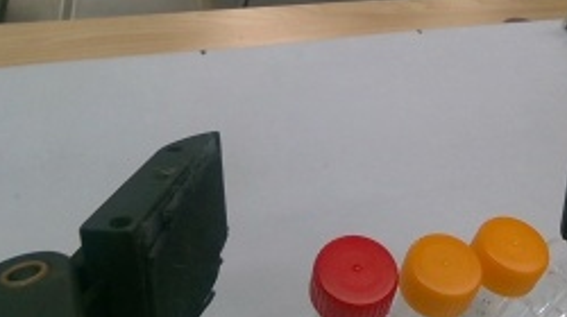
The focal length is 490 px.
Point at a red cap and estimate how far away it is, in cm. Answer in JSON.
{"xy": [357, 268], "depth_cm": 11.9}
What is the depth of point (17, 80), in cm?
34.6
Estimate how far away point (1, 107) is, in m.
0.32
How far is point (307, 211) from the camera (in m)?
0.29
